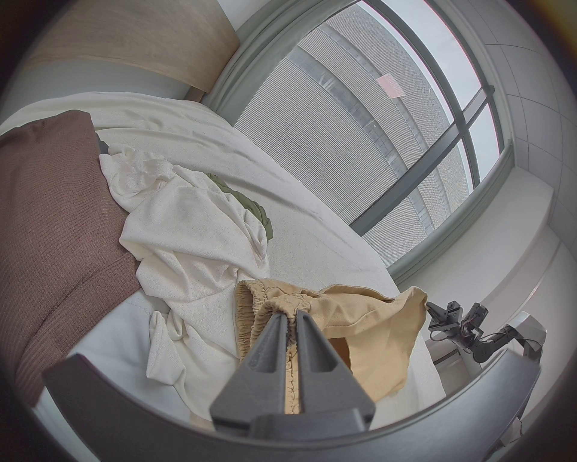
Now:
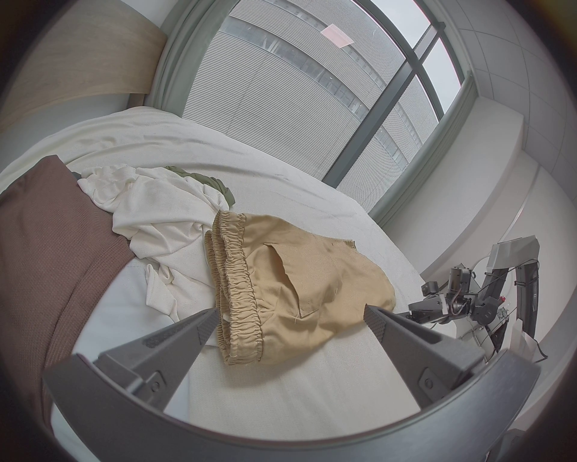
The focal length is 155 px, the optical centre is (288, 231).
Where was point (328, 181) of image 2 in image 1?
[355, 228]
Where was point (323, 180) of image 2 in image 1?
[350, 225]
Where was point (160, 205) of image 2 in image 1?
[190, 227]
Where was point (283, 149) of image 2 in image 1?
[319, 186]
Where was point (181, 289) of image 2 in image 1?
[197, 357]
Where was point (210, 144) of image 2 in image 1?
[254, 162]
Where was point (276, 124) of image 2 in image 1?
[320, 160]
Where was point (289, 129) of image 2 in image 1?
[331, 168]
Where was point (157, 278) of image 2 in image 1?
[166, 332]
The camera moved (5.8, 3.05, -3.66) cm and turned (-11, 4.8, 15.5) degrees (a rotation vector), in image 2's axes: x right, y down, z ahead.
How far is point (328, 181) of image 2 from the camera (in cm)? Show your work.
In image 1: (355, 228)
Lens distortion: small
Corrected for the turn = (355, 228) rotated by (11, -4.8, -15.5) degrees = (335, 182)
Disparity in x = 335 - 328 = 7 px, too small to triangulate
Estimated depth: about 141.5 cm
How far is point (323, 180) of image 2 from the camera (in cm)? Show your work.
In image 1: (350, 225)
Lens distortion: small
Corrected for the turn = (350, 225) rotated by (11, -4.8, -15.5) degrees = (330, 181)
Disparity in x = 330 - 323 = 7 px, too small to triangulate
Estimated depth: about 145.6 cm
